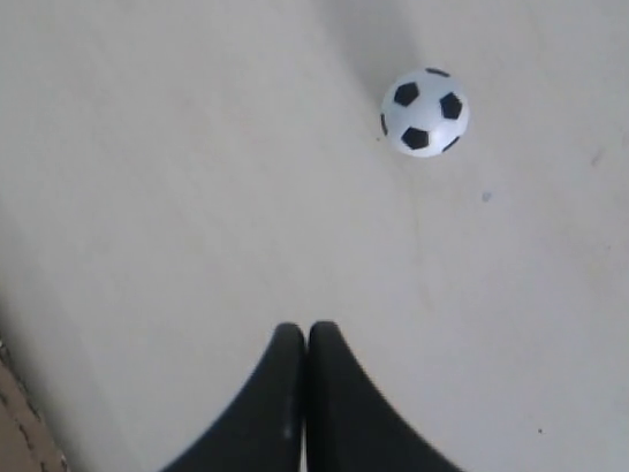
<question>How far is pixel [571, 190] from me, looking through this camera (mm)? Roughly is fine. Number only.</question>
<answer>256</answer>
<question>Can you tell how far pixel [318, 141] is from the camera (mm)? Roughly is fine. Number only.</question>
<answer>252</answer>
<question>Depth estimate for pixel [103, 213], please. (Unit: mm) Roughly is fine. Number only.</question>
<answer>249</answer>
<question>Determine whether pixel [7, 23] is positioned at a distance of less than 200 mm from the camera. Return a boolean.</question>
<answer>False</answer>
<question>Depth reading at pixel [124, 90] (mm)? Roughly is fine. Number only.</question>
<answer>248</answer>
<question>camera to pixel [433, 149] distance pls
(Unit: mm) Roughly is fine. Number only.</question>
<answer>225</answer>
<question>Report the depth value at pixel [615, 333]. (Unit: mm) Roughly is fine. Number only.</question>
<answer>259</answer>
